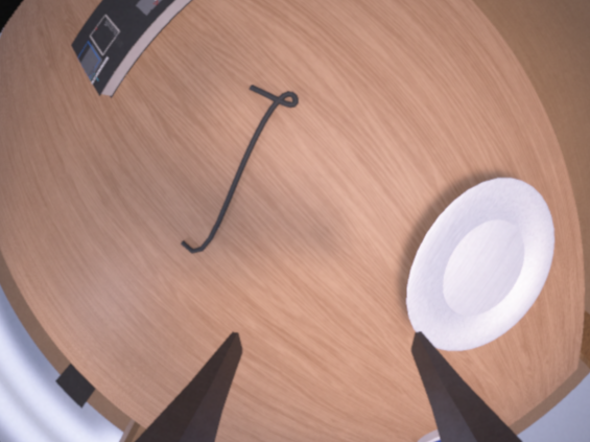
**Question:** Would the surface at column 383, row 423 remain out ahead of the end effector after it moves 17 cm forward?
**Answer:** no

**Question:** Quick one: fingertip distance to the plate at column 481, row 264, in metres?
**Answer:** Close to 0.179 m.

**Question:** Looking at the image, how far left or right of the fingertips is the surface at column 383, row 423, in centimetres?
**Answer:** Estimate: 8.9 cm to the right.

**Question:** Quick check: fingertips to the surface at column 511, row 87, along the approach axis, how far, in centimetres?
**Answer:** Around 9.3 cm forward.

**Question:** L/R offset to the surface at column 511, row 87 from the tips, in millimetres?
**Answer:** 177 mm to the right, roughly.

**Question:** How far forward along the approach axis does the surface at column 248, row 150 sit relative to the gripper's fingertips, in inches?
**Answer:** Close to 3.4 in.

